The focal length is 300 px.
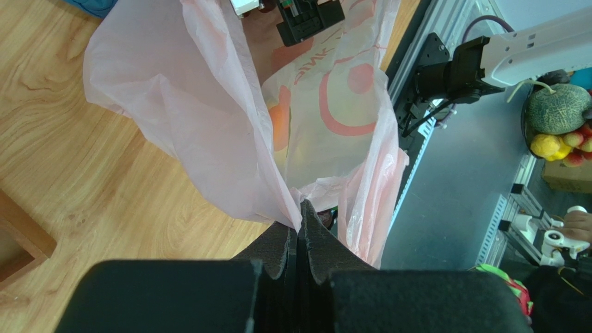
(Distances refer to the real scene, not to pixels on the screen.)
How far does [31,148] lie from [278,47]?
0.286m

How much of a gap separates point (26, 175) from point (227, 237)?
21.9 cm

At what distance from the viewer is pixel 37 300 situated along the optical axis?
298 millimetres

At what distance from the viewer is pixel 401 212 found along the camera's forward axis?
22.49 inches

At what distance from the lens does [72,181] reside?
30.4 centimetres

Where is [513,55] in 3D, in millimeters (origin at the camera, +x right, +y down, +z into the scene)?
(277, -147, 385)

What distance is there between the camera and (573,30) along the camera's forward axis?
32.6 centimetres

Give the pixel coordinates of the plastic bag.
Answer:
[208,104]

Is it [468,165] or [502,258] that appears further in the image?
[502,258]

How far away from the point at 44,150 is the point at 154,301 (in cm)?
35.2

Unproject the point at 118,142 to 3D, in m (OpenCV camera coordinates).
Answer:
(-0.197, -0.029, 0.323)

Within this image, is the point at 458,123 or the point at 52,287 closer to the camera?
the point at 52,287

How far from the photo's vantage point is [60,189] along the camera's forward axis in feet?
0.985

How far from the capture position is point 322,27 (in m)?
0.276

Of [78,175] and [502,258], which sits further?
[502,258]

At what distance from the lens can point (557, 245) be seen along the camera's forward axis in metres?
0.874

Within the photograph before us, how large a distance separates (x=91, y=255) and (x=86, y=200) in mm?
60

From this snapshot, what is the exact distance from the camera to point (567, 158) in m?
0.772
